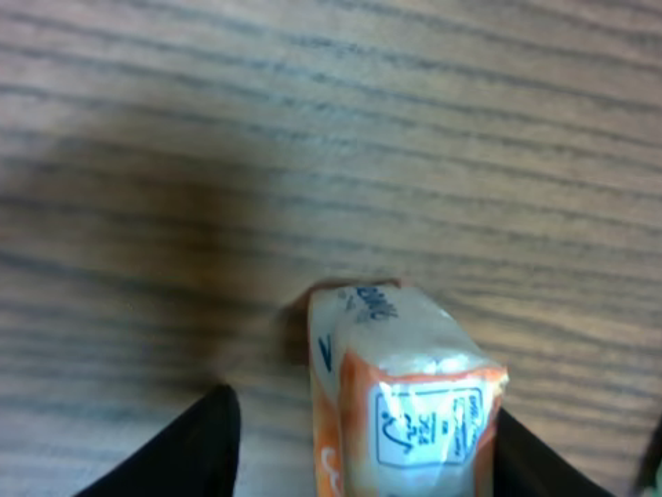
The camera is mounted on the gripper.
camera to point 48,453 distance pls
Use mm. Its depth is about 101mm.
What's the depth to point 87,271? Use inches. About 3.9in from the camera.
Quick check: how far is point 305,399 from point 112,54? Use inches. Just about 3.5in.
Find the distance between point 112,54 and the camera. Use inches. It's roughly 3.7in from the lens.
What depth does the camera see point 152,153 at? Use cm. Estimated at 9.8cm.
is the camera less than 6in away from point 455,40 yes
